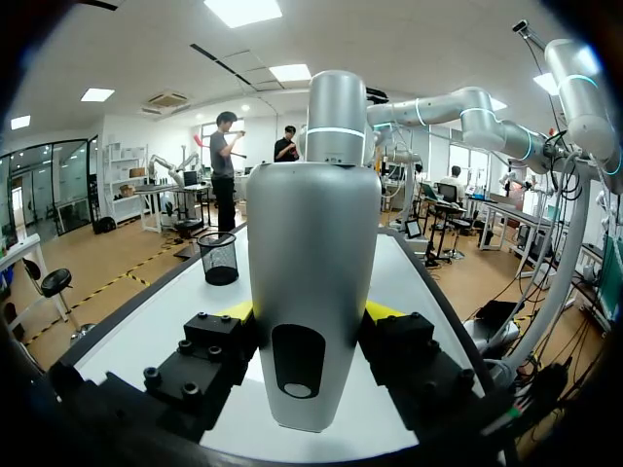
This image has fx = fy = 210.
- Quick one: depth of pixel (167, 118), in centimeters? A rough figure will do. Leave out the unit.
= 369
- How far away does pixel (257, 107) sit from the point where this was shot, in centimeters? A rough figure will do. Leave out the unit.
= 436
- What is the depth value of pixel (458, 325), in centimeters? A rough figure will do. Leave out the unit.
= 27
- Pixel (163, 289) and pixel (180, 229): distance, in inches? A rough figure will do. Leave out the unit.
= 68
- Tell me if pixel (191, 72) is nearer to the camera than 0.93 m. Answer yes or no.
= No
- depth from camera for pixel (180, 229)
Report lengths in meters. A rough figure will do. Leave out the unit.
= 1.76
